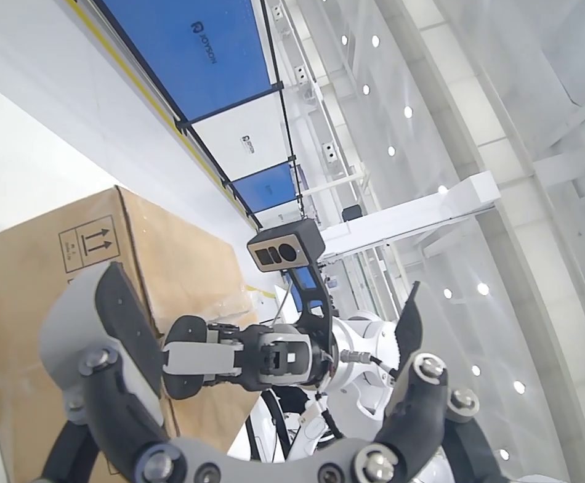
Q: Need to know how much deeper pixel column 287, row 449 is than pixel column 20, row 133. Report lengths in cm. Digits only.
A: 155.0
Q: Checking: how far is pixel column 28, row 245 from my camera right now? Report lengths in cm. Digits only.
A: 22.2
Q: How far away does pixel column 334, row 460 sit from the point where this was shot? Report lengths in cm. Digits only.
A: 5.6
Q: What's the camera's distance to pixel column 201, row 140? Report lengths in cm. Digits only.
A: 348.6
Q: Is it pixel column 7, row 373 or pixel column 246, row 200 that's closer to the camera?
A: pixel column 7, row 373
